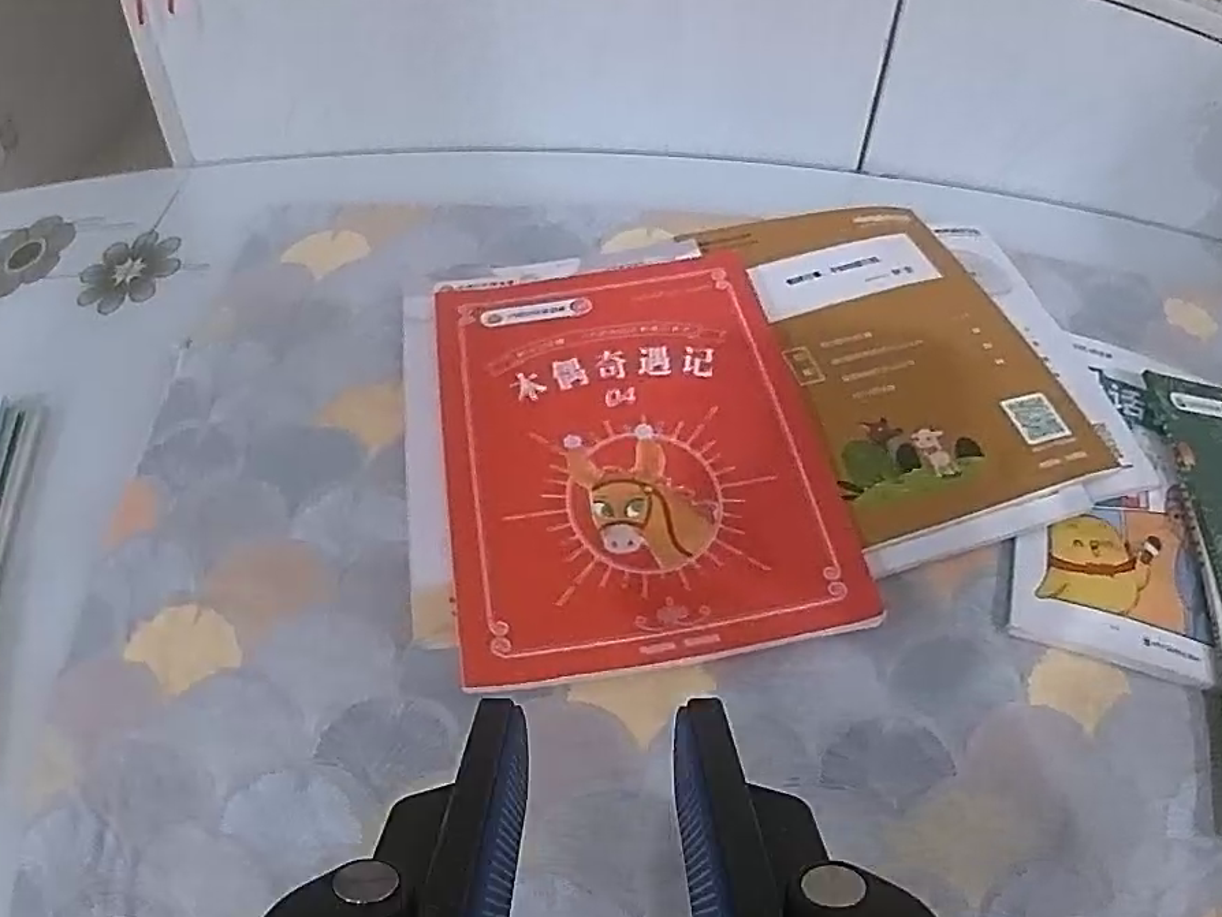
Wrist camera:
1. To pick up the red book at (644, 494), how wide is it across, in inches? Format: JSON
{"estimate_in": 6.4}
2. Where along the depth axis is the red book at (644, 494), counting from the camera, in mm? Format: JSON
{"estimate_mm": 349}
